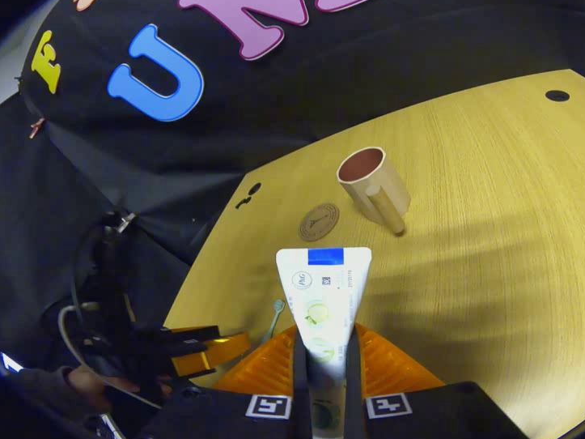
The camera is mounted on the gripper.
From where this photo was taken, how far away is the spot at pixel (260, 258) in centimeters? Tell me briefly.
53.1 cm or so.

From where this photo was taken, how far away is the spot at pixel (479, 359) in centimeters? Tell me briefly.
15.8 cm or so.

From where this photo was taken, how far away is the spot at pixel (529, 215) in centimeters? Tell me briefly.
20.3 cm or so.

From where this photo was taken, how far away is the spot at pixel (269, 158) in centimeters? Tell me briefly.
83.6 cm or so.

